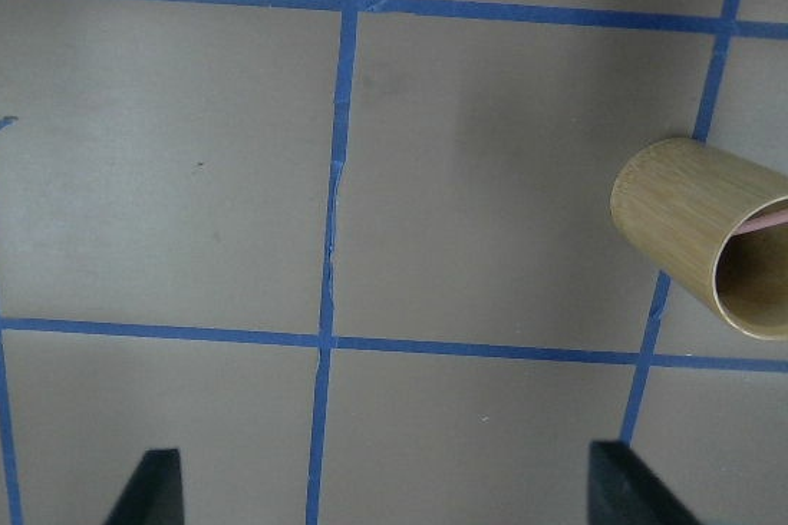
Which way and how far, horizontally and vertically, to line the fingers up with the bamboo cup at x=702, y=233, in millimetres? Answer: right 179 / up 29
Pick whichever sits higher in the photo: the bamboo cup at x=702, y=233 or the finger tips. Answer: the bamboo cup at x=702, y=233
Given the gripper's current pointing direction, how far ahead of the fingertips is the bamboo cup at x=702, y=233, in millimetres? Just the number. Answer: 189
